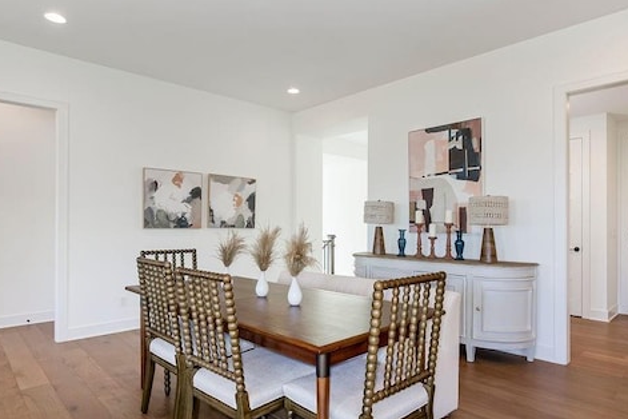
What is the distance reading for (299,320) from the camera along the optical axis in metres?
2.00

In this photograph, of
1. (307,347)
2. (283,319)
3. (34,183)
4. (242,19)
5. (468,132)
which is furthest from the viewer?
(34,183)

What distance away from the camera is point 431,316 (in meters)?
1.92

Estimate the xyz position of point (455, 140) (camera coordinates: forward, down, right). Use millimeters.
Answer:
(4185, -694, 1434)

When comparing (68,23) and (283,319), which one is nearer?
(283,319)

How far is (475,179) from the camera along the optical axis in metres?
4.03

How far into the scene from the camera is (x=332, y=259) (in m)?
7.95

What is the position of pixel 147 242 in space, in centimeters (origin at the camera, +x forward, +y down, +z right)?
(478, 37, -189)

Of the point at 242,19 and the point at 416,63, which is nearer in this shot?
the point at 242,19

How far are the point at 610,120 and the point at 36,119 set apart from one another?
711cm

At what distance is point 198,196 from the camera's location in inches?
204

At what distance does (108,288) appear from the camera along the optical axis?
14.7ft

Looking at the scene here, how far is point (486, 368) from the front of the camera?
3379 mm

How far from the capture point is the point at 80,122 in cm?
434

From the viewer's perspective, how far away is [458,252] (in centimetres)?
388

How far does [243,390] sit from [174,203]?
3564 mm

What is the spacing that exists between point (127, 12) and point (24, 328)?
11.9ft

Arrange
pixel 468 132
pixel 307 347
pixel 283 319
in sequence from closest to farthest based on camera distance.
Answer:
1. pixel 307 347
2. pixel 283 319
3. pixel 468 132

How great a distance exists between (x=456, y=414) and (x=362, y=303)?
0.98 metres

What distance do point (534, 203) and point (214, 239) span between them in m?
3.66

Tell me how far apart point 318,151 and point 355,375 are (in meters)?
4.81

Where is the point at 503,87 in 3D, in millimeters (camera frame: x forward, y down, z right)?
(3861, -1140, 1774)
